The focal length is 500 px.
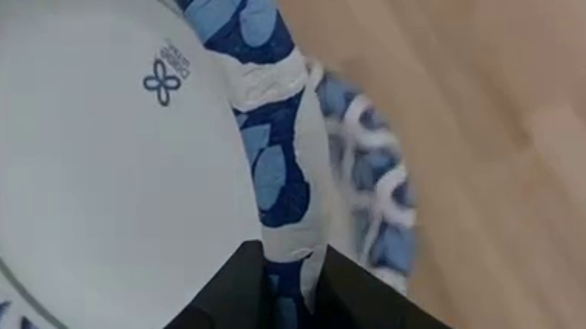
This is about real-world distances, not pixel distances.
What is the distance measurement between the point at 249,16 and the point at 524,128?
7.66 inches

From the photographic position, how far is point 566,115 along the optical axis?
23.8 centimetres

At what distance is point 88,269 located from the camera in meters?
0.165

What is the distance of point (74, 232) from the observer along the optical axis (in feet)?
0.539

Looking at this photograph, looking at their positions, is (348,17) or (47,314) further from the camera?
(348,17)

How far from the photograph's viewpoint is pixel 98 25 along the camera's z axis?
0.446 feet

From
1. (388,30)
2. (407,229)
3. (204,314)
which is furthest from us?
(388,30)

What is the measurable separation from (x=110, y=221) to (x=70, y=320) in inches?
1.67

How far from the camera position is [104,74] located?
0.465 ft

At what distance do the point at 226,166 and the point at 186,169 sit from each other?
1.3 cm

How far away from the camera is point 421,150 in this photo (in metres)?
0.250

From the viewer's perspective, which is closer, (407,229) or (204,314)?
(204,314)

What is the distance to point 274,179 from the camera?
0.280 feet

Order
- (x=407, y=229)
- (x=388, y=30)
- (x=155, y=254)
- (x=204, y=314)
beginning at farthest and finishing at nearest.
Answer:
1. (x=388, y=30)
2. (x=407, y=229)
3. (x=155, y=254)
4. (x=204, y=314)

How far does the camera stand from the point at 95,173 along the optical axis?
156 mm

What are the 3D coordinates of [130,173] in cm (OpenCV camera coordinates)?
(-5.0, 0.3, 15.1)

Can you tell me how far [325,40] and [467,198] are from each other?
11.0cm

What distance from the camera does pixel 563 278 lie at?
22.2 cm

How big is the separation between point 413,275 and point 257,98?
0.575 ft

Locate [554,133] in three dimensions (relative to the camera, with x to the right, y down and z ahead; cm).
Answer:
(11.5, -1.4, 23.8)

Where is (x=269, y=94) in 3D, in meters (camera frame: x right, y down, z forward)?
(-0.004, -0.011, 0.083)

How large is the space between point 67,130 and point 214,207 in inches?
2.18
